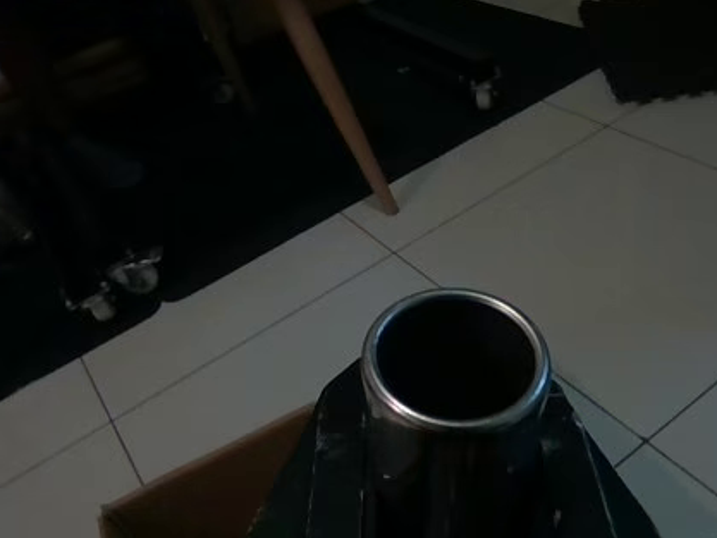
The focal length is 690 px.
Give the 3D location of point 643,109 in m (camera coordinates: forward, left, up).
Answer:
(1.226, -0.515, 0.289)

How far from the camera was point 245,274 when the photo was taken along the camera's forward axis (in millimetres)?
1116

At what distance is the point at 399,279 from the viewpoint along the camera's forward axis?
1018 mm

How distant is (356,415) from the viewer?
0.079m

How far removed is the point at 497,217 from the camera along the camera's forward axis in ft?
3.524

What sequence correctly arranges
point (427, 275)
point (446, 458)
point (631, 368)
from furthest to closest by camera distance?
point (427, 275), point (631, 368), point (446, 458)

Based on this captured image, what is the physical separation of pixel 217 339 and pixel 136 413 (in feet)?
0.506

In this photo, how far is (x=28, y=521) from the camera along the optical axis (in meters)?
0.843

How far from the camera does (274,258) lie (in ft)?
3.690

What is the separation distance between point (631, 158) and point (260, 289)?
0.642 m

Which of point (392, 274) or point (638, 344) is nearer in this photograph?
point (638, 344)

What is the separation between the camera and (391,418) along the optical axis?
0.067 metres

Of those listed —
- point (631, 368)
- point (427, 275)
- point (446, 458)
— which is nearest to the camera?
point (446, 458)

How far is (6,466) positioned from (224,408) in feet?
1.005

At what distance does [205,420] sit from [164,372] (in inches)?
4.95

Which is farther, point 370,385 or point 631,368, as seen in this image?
point 631,368

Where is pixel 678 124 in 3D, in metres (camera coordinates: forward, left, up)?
(1.163, -0.549, 0.248)

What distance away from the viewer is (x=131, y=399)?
96.1cm

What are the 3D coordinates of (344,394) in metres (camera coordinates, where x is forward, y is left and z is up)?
(0.083, 0.002, -0.015)

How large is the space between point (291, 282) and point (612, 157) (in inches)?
22.55

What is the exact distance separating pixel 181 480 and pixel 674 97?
107.8 centimetres

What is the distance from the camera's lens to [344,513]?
6.6 cm
